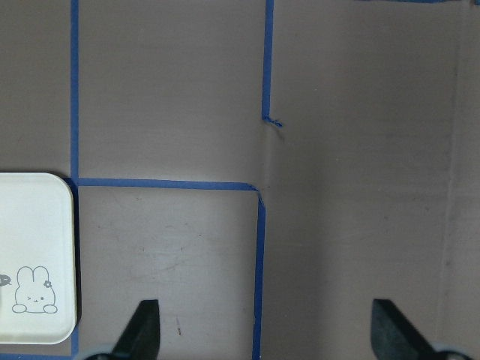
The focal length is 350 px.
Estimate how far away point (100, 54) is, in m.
0.432
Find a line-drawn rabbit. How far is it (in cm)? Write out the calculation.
Pixel: (34, 294)
Endpoints: (34, 268), (34, 313)
Apparent size = 313 - 268 = 45 px
Physical size ≈ 6.0 cm
Distance from the camera = focal length × physical size / apparent size = 350 × 6.0 / 45 = 46.7 cm
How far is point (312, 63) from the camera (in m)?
0.433
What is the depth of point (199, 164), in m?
0.442
